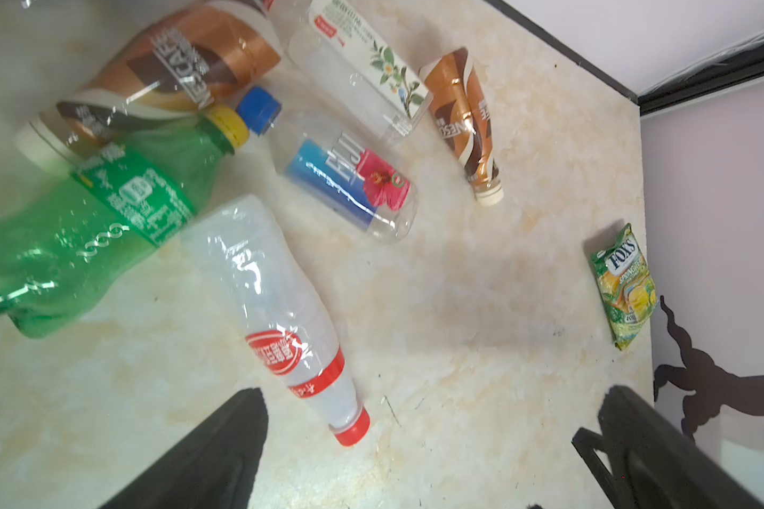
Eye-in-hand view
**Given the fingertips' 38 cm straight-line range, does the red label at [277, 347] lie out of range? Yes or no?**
No.

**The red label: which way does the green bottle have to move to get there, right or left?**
Right.

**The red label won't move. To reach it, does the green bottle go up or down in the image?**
Down.

